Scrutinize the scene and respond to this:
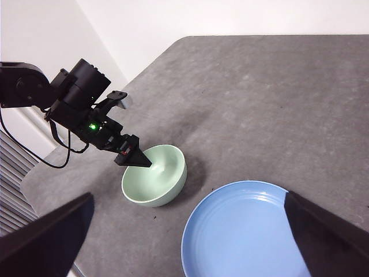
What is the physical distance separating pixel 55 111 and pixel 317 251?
0.415 metres

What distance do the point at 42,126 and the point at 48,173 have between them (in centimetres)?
78.0

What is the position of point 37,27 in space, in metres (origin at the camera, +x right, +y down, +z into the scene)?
(-0.707, -0.516, 1.218)

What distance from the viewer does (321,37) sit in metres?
0.685

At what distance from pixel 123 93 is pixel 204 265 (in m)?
0.321

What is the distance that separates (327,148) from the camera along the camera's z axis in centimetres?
45.4

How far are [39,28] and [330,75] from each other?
49.69 inches

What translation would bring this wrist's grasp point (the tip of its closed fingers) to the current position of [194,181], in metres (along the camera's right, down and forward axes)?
(0.010, 0.057, 0.391)

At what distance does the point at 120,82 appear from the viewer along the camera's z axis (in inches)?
63.29

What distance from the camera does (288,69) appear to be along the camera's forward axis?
644mm

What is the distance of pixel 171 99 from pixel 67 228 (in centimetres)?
66.9

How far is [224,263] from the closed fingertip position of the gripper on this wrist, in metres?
0.310

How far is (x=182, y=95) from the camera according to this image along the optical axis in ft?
2.443

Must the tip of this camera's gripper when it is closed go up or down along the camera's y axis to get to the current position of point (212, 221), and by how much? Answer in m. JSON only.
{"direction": "down", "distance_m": 0.110}

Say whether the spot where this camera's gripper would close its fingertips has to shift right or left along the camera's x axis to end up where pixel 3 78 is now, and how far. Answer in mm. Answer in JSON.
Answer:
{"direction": "left", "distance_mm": 253}

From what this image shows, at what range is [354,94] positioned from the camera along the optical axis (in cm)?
51.4

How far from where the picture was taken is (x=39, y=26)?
1224mm

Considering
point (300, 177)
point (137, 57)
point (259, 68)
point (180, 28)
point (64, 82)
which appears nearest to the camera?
point (64, 82)

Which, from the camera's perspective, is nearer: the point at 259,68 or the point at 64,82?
the point at 64,82

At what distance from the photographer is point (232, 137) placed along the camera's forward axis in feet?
1.837

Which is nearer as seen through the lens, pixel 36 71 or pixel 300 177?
pixel 36 71

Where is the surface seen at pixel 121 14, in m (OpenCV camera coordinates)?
(-0.301, -0.552, 1.172)

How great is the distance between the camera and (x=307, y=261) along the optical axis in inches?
4.12

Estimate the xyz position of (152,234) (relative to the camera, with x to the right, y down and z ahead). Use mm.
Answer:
(-66, 173, 468)

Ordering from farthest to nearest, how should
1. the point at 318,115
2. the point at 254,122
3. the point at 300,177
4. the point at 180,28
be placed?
the point at 180,28, the point at 254,122, the point at 318,115, the point at 300,177

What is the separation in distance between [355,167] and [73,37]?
1.380 meters
